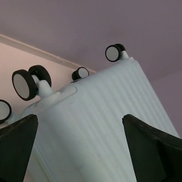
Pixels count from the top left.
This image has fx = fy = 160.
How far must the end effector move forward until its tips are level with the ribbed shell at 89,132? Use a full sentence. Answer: The remaining forward travel before the fingers are even with the ribbed shell at 89,132 is 4 centimetres.
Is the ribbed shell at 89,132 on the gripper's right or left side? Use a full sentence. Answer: Measured against the claw, the ribbed shell at 89,132 lies right.
